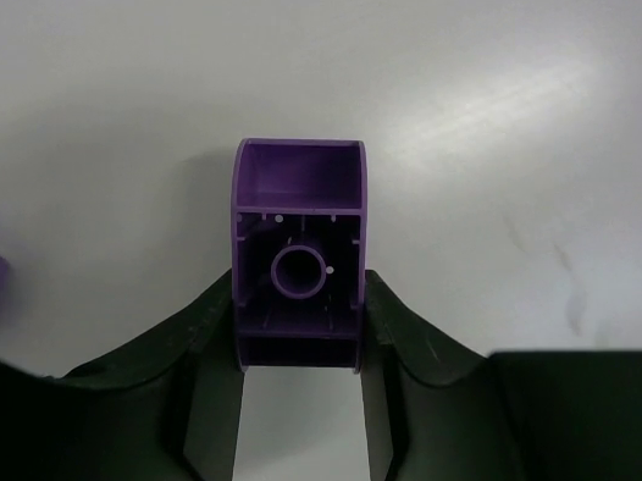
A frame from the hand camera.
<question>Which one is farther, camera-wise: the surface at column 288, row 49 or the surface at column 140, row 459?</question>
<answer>The surface at column 288, row 49.</answer>
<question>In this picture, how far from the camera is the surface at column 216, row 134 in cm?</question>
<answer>15.6 cm.</answer>
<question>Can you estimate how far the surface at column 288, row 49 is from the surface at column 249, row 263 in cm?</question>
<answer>7.4 cm.</answer>
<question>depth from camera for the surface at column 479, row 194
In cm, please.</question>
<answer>16.5 cm.</answer>
